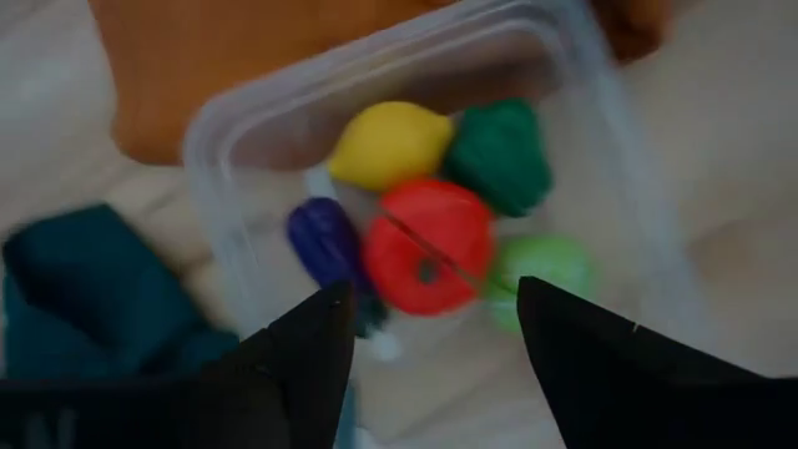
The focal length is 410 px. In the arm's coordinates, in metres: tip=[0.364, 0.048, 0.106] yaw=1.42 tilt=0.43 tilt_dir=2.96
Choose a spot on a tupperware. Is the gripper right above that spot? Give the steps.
Tupperware: at (225, 125)
Going straight down, the gripper lands at: (425, 286)
Offset right in the image ≈ -0.082 m
Offset up in the image ≈ 0.065 m
Image right, in the arm's axes = (cos(yaw), sin(yaw)) = (cos(1.42), sin(1.42)) = (0.150, 0.989)
Image up, in the arm's axes = (-sin(yaw), cos(yaw)) = (-0.989, 0.150)
Move = offset right * image right + offset up * image up = -0.082 * (0.150, 0.989) + 0.065 * (-0.989, 0.150) = (-0.077, -0.071) m
Target = tip + move = (0.364, 0.048) + (-0.077, -0.071) = (0.287, -0.023) m
Distance to move = sqrt((-0.077)^2 + (-0.071)^2) = 0.105 m
Lined up (within 0.02 m)? 0.105 >= 0.02, so no
